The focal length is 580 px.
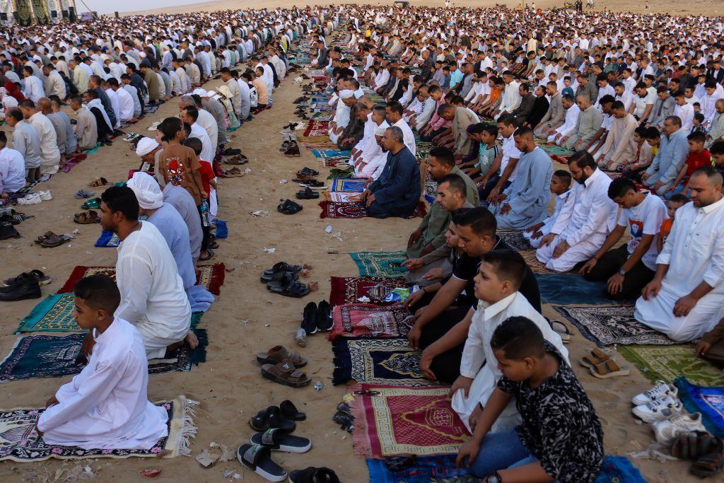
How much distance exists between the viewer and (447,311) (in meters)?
4.35

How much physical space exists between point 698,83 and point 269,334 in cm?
1262

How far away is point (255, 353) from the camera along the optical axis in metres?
4.57

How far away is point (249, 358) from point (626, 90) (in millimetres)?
12725

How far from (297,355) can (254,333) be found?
2.15 feet

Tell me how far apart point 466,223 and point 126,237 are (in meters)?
2.31

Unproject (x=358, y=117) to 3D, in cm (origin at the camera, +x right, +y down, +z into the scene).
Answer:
(-7, -218, 1018)

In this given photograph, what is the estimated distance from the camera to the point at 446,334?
13.0ft

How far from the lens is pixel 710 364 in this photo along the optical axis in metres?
4.29

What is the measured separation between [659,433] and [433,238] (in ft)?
8.96

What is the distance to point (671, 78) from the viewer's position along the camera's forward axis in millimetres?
14320

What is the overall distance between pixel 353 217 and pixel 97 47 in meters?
15.7

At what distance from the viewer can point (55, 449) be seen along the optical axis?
10.8 feet

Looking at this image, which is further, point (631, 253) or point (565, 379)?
point (631, 253)

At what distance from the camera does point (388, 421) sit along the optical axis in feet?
12.1

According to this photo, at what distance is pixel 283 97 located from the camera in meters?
16.6

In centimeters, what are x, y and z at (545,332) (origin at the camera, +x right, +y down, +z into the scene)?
(102, 51, 322)

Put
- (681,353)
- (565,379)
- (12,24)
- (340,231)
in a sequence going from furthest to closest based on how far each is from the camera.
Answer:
(12,24) → (340,231) → (681,353) → (565,379)

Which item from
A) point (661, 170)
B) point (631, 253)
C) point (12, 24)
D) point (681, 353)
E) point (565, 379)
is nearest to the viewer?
point (565, 379)

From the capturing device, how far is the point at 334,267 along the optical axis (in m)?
6.10

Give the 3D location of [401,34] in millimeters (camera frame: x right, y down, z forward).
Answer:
(2196, -11389, 31750)

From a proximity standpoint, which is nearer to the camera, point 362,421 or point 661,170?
point 362,421

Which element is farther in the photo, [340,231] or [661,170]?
[661,170]
